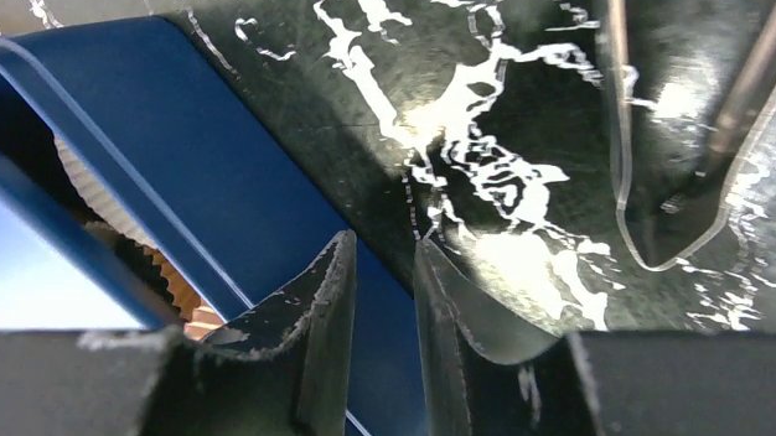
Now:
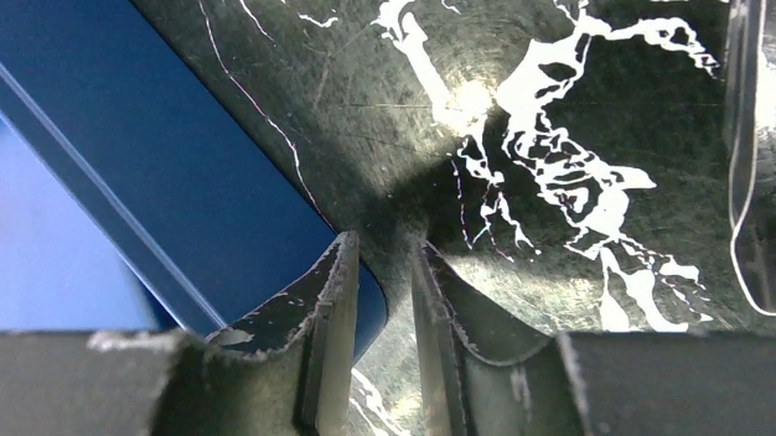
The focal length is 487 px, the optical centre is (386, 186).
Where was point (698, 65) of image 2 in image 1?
[586, 79]
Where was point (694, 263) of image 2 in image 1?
[605, 240]
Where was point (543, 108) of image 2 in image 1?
[473, 120]
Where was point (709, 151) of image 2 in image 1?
[605, 147]
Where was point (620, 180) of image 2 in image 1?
[539, 176]
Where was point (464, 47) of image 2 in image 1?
[404, 73]
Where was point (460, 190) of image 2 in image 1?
[410, 195]
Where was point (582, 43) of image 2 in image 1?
[499, 66]
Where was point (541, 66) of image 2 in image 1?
[468, 85]
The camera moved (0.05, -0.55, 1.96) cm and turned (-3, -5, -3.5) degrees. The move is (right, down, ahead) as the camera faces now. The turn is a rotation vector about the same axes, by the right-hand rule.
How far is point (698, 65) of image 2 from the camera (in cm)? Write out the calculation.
Same point in image 1: (586, 79)
Lens distortion: small
With the camera's turn undone = (586, 79) rotated by (3, 5, 3.5) degrees = (648, 61)
Shift in x = 648 − 698 = -50 px
Pixels from centre = 648 − 386 = 262 px
Depth = (focal length × move right − pixels from centre × move ahead) / shift = (487 × 0.05 − 262 × 1.96) / (-50) = (24.35 − 513.52) / (-50) = -489.17 / (-50) = 9.8 cm
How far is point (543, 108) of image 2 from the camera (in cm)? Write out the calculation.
Same point in image 1: (473, 120)
Lens distortion: small
With the camera's turn undone = (473, 120) rotated by (3, 5, 3.5) degrees = (523, 99)
Shift in x = 523 − 543 = -20 px
Pixels from centre = 523 − 386 = 137 px
Depth = (focal length × move right − pixels from centre × move ahead) / shift = (487 × 0.05 − 137 × 1.96) / (-20) = (24.35 − 268.52) / (-20) = -244.17 / (-20) = 12.2 cm
